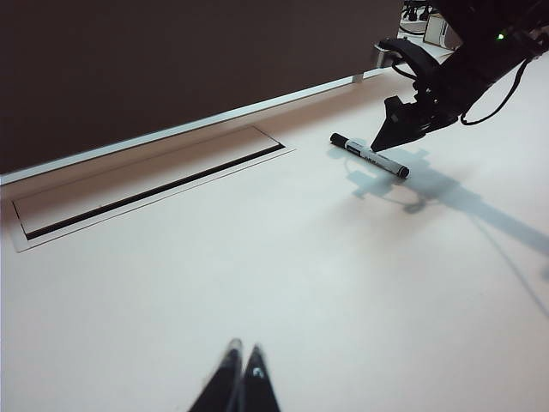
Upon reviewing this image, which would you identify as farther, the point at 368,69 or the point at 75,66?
the point at 368,69

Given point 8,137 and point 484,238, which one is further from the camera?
point 8,137

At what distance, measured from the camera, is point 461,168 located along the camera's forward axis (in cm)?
58.5

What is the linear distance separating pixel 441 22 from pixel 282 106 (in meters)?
0.610

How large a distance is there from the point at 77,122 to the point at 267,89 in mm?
319

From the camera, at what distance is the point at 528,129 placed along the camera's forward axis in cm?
69.4

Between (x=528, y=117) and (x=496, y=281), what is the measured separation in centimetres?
47.8

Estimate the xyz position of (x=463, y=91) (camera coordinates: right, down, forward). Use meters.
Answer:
(0.203, -0.129, 0.436)

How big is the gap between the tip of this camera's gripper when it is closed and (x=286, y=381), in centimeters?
24.5

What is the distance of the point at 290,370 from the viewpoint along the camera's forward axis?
32.4cm

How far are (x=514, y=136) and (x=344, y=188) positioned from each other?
35.0cm

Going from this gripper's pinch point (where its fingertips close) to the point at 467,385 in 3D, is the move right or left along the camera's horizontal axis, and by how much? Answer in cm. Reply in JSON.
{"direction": "right", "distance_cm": 16.0}

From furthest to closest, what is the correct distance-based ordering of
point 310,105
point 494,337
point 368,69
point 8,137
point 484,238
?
point 368,69, point 310,105, point 8,137, point 484,238, point 494,337

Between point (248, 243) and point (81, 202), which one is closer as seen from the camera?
point (248, 243)

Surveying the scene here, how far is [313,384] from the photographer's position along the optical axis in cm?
31.5

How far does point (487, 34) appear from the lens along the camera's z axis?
1.297 feet

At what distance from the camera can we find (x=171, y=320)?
362 mm

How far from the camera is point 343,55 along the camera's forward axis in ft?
2.547

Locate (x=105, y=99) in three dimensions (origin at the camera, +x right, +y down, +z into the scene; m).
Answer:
(-0.243, -0.148, 0.539)

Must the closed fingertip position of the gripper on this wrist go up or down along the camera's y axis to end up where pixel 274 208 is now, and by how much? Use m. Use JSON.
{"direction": "up", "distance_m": 0.037}

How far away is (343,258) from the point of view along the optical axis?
0.429 metres

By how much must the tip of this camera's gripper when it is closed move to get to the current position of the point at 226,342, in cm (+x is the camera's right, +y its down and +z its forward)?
(-4.0, 8.1, 24.9)

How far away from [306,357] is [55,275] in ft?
0.887

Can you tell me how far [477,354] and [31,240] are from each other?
474mm

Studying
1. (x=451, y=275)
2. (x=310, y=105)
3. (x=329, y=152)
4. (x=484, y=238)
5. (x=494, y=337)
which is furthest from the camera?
(x=310, y=105)

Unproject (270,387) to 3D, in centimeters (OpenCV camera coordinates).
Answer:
(-0.9, 14.4, 31.1)

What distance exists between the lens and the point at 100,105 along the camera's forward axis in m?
0.540
